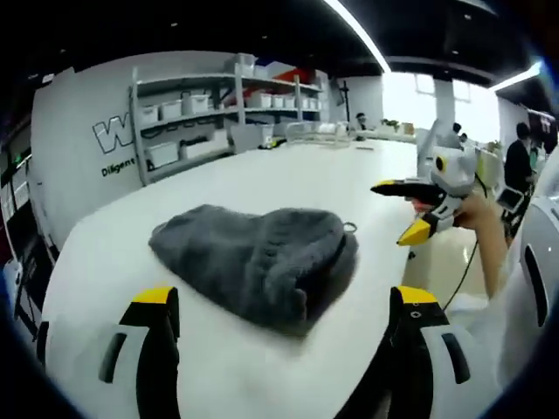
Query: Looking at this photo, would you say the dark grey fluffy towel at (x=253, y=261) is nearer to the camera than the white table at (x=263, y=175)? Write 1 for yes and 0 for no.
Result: 1
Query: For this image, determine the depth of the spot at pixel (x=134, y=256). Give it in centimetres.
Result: 28.4 cm
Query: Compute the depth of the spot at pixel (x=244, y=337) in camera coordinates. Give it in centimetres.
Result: 15.4 cm
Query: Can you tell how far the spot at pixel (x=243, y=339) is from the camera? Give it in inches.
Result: 6.0 in
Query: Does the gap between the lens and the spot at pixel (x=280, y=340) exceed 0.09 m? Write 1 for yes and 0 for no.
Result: 1
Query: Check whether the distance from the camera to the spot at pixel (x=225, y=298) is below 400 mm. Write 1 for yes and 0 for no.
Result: 1
